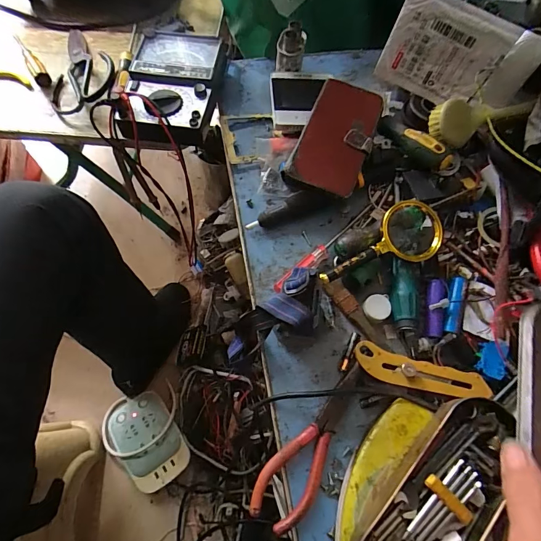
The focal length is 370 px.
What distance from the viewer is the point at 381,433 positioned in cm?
33.7

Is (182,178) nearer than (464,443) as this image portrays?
No

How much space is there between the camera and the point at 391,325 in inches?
16.19

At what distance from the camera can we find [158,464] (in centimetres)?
72.1

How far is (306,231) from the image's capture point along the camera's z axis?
1.479 ft

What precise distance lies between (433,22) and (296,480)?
521 millimetres

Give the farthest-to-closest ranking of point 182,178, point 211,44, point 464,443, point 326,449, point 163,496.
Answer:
point 182,178, point 163,496, point 211,44, point 326,449, point 464,443

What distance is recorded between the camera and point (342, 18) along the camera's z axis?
781 millimetres

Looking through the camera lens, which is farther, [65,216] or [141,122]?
[141,122]

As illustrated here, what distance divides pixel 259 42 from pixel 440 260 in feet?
1.506

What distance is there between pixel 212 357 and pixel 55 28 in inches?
26.21

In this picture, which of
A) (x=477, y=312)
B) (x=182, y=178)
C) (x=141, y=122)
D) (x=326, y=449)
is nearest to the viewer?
(x=326, y=449)

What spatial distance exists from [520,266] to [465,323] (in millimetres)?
99

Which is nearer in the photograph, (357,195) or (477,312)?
(477,312)

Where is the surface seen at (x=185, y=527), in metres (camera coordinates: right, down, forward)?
(-0.164, 0.494, 0.708)

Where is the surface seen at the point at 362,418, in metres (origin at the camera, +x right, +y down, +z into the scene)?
(0.093, 0.150, 0.372)

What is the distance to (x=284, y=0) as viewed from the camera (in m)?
0.641

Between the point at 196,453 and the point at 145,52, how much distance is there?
0.700 metres

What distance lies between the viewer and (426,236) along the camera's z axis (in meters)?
0.463

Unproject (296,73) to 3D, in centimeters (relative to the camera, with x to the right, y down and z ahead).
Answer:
(3.6, -26.9, 50.1)

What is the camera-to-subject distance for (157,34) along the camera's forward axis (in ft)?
1.696

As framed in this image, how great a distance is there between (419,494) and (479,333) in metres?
0.183

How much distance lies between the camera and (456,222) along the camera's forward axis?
1.475 feet
